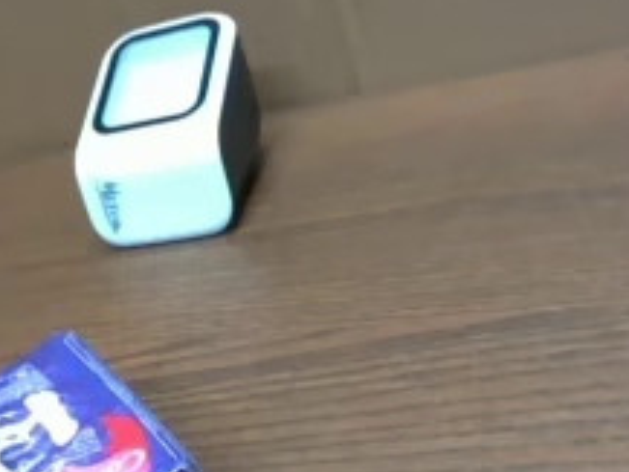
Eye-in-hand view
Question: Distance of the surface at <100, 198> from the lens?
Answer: 53.4 cm

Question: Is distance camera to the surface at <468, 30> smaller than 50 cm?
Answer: No

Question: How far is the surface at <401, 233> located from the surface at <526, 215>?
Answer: 6.0 cm

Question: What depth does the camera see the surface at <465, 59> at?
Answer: 63.0 cm

